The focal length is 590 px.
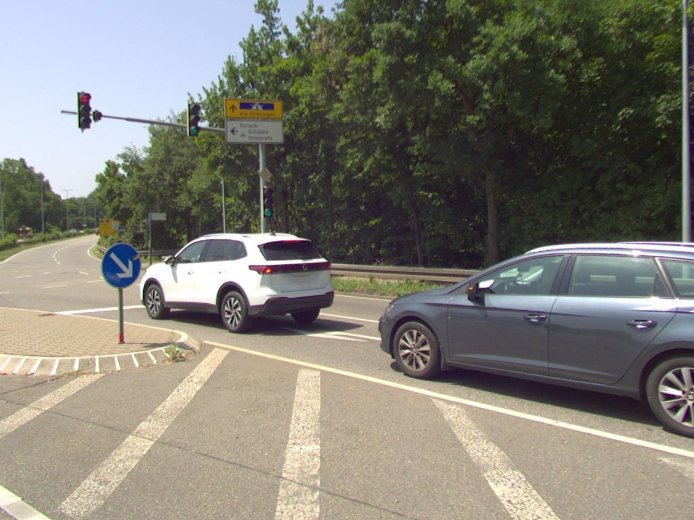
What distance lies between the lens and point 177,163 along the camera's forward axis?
39289 millimetres

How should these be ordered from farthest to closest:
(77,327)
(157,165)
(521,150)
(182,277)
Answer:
(157,165) > (521,150) > (182,277) > (77,327)

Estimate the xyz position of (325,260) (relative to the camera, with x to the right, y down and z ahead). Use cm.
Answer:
(-40, 0, 1031)

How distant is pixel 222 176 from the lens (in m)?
31.0

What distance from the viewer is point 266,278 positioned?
9.41 m

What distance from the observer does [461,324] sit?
6.01 metres

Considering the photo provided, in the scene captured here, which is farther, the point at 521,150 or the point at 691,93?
the point at 521,150

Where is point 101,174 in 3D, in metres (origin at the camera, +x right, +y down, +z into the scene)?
(-24.98, -8.50, 57.79)

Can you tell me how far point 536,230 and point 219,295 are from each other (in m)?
10.6

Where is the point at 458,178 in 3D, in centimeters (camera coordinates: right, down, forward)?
(404, -291, 2197)

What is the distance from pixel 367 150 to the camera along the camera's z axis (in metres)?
24.3

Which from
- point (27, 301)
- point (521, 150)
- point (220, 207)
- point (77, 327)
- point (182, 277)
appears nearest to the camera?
point (77, 327)

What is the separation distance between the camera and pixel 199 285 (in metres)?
10.4

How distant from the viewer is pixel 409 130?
20113 millimetres

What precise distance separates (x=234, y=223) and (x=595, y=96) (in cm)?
2126

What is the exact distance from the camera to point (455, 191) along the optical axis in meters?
29.0

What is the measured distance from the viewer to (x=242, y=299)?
378 inches

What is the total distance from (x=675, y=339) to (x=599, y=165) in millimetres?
15200

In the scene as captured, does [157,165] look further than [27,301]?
Yes

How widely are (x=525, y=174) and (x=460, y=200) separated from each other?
6.26m

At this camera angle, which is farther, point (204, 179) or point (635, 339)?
point (204, 179)

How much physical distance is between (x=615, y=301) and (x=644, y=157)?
41.6ft

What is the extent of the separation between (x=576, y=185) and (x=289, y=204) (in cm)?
1439
